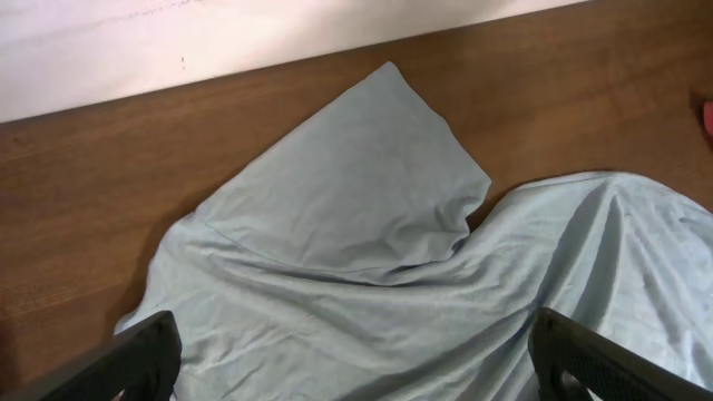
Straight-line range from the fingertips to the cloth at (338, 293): 21.8 centimetres.
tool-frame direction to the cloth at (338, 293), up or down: Down.
